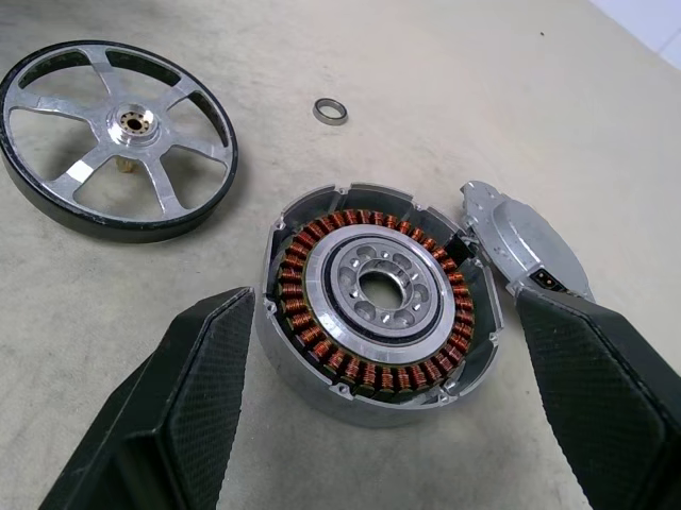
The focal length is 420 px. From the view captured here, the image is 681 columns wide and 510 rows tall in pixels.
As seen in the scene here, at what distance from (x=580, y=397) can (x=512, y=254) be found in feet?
0.36

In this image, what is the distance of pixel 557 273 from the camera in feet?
0.57

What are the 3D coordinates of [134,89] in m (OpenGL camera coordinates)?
(-0.093, 0.077, -0.192)

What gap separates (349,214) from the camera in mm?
170

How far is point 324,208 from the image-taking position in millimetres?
173

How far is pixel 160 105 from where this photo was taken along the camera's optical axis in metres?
0.16

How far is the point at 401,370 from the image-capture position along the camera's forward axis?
0.448ft

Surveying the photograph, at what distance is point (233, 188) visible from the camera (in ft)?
0.60

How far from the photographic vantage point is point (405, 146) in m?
0.24

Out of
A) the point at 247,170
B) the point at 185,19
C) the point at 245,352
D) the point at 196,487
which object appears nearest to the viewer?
the point at 196,487

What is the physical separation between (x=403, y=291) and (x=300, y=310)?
0.04 meters

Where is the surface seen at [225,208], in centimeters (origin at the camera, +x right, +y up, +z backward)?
(-4.6, 2.0, -17.7)

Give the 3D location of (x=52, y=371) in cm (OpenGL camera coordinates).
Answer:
(-8.3, -3.4, -12.3)

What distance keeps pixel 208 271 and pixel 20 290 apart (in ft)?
0.19

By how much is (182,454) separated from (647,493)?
0.07m

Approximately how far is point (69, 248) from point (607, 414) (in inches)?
6.28

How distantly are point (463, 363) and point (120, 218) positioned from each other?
13.1 centimetres

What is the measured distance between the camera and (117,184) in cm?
16.4

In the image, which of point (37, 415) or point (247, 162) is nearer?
point (37, 415)

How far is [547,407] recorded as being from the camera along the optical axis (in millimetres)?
88

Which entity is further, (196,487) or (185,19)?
(185,19)

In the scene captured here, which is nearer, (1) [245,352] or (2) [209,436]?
(2) [209,436]

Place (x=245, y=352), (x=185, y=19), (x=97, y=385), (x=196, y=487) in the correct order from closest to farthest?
(x=196, y=487) < (x=245, y=352) < (x=97, y=385) < (x=185, y=19)
